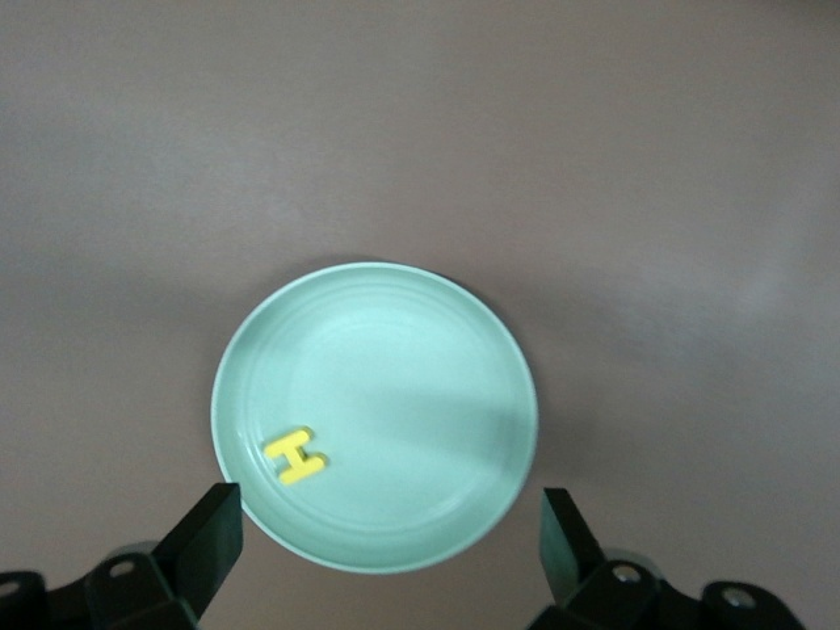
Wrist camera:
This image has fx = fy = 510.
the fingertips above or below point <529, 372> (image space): below
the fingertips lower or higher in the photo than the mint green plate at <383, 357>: lower
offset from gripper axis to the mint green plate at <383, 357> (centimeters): left: 1.6, up: 2.4
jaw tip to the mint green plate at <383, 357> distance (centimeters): 16.9
